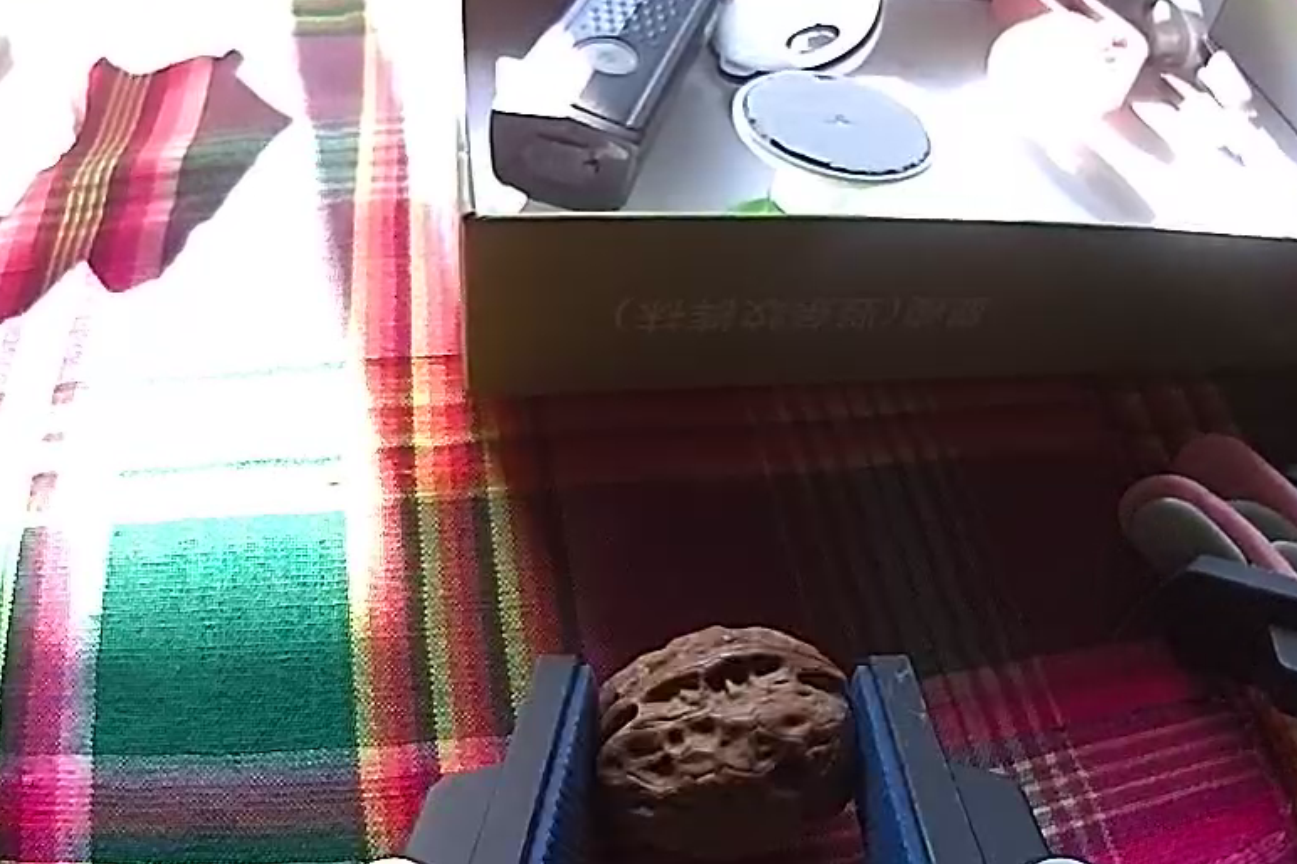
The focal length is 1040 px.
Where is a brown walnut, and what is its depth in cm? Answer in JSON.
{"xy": [724, 733], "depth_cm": 10.5}
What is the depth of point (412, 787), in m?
0.119
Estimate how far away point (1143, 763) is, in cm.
13.6
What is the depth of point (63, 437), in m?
0.140
